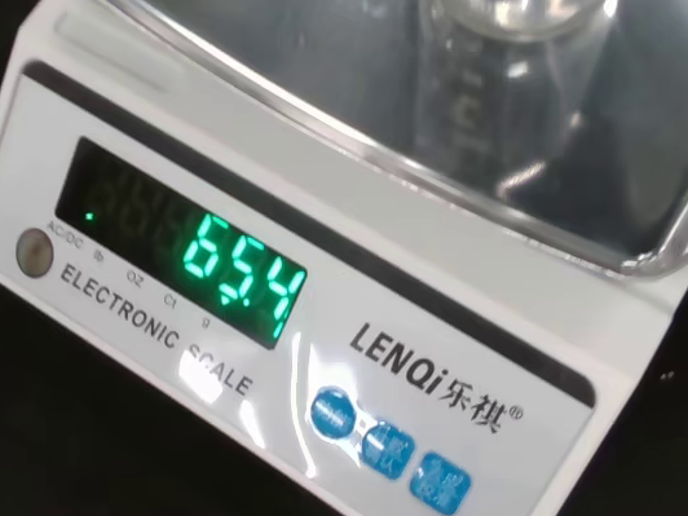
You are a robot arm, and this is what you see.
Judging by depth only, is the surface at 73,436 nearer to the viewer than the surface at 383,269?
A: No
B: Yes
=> A
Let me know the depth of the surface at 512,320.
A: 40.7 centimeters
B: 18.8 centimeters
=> B
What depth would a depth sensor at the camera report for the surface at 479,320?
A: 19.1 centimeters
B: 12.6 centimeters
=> A
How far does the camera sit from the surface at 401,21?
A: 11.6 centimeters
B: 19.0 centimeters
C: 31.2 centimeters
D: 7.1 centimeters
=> B
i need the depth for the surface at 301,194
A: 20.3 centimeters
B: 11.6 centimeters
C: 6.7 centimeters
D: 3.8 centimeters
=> A
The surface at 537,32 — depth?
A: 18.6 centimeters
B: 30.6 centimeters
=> A
